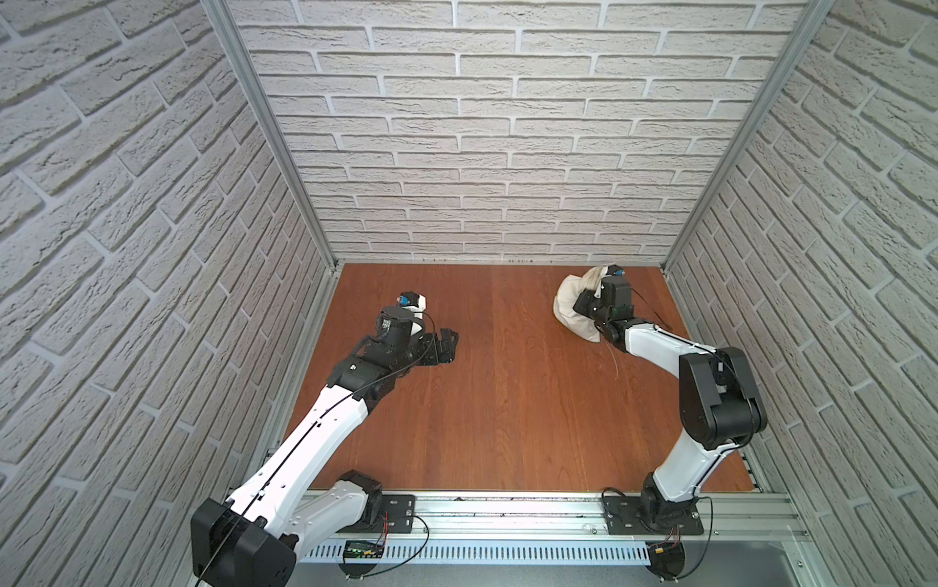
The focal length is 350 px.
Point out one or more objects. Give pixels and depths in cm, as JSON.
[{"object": "aluminium base rail", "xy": [294, 365], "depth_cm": 103.7}]
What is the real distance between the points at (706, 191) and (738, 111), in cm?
21.8
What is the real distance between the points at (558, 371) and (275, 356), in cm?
77.1
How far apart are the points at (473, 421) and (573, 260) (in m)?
0.68
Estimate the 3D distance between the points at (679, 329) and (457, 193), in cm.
78.2
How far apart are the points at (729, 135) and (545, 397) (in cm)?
82.7
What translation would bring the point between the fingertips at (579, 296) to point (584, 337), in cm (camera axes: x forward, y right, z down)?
3.2, 2.3, 11.8
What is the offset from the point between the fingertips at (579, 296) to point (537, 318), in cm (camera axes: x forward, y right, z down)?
10.0, -10.2, 6.7
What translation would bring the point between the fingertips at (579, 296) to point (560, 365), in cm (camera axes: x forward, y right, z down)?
0.2, -5.1, 19.2
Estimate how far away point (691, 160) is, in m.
0.98
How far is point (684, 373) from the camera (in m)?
0.53
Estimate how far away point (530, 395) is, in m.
0.94
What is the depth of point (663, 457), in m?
0.84
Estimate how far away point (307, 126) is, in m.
0.90
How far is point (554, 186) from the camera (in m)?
1.04
